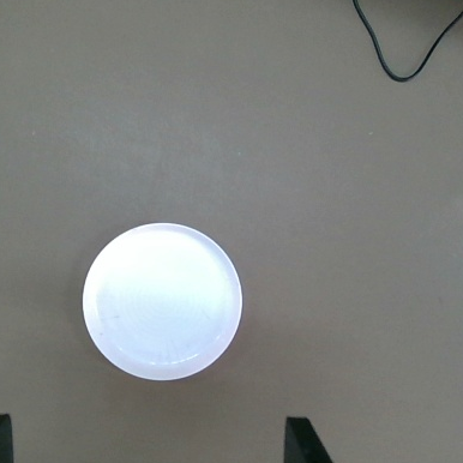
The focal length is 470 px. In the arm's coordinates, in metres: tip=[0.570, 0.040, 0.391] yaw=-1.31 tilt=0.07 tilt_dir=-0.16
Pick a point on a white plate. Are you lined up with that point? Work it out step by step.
White plate: pixel (161, 294)
Where the gripper would land: (162, 292)
Error right in the picture ~ -0.001 m
Error up in the picture ~ -0.002 m
Picture right, in the arm's axes = (cos(yaw), sin(yaw)) = (cos(-1.31), sin(-1.31)) = (0.258, -0.966)
Picture up, in the arm's axes = (-sin(yaw), cos(yaw)) = (0.966, 0.258)
Move = error right * picture right + error up * picture up = -0.001 * (0.258, -0.966) + (-0.002) * (0.966, 0.258) = (-0.002, 0.000) m
Target = tip + move = (0.570, 0.040) + (-0.002, 0.000) = (0.568, 0.040) m
Distance to move = sqrt((-0.002)**2 + 0.000**2) = 0.002 m
Lined up (within 0.02 m)? 0.002 < 0.02, so yes
